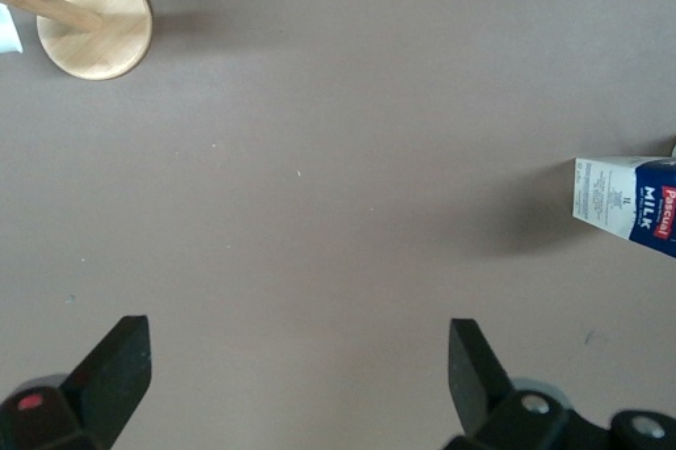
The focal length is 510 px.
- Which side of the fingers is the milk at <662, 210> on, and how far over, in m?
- right: 0.306 meters
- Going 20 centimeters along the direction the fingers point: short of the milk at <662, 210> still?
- yes
